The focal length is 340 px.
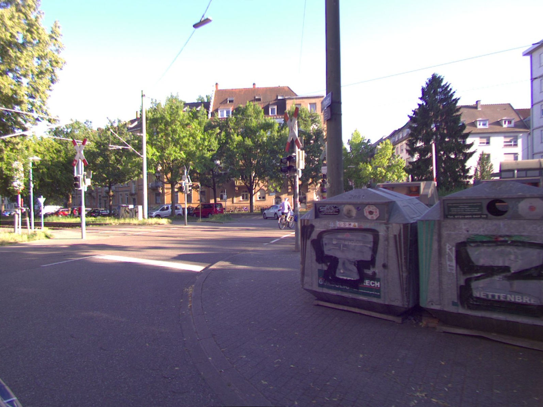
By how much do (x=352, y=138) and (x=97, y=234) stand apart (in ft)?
231

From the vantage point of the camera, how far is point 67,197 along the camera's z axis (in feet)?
138

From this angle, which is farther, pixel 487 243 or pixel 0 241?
pixel 0 241

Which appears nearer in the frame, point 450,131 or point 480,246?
point 480,246

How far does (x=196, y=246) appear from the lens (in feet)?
39.7

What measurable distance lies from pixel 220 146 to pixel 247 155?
5.19m

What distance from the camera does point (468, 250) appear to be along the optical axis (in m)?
3.59

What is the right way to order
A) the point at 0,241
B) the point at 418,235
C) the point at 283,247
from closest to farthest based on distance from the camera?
the point at 418,235
the point at 283,247
the point at 0,241

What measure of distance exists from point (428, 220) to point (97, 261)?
8.20 meters

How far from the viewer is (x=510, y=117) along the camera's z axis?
60.3 m

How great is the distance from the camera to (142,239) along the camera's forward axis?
14796mm

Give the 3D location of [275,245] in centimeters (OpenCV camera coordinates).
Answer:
(12, 153, 1274)

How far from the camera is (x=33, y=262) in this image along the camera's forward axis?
884 cm

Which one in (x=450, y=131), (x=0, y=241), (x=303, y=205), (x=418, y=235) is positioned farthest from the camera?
(x=303, y=205)

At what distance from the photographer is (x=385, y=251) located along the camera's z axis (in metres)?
4.06

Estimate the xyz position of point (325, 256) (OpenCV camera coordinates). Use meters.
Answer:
(1.50, 1.46, 9.64)

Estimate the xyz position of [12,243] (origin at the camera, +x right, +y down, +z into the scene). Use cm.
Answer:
(-1120, 167, 1398)

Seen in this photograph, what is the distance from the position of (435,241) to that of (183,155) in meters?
28.9

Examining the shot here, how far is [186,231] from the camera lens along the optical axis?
1986 centimetres

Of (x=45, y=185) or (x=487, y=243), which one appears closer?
(x=487, y=243)

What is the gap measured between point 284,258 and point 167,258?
10.8 ft

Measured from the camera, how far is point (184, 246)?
1229 centimetres

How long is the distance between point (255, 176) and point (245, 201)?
1173 cm
